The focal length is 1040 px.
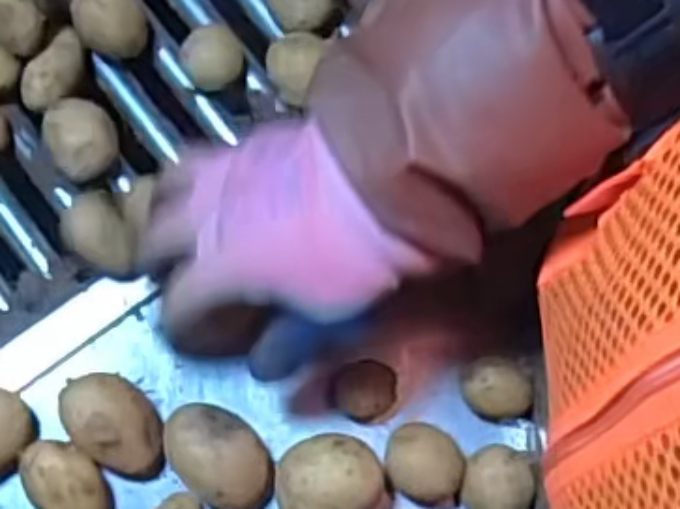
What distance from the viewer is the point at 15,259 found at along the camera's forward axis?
551mm

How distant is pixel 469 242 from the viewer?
413mm

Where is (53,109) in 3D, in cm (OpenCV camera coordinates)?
(-15.3, -7.7, 54.7)

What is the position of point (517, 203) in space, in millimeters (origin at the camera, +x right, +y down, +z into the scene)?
(66, -19, 407)

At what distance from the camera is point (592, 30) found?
38.9 centimetres

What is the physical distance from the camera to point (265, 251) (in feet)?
1.415

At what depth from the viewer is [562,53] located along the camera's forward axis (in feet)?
1.270

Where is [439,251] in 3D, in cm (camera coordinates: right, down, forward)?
(3.7, 0.0, 41.2)

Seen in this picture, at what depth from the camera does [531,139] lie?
39.2 centimetres

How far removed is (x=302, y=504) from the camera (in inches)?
19.54

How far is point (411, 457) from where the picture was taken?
20.83 inches

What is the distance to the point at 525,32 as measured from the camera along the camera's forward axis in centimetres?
38.4
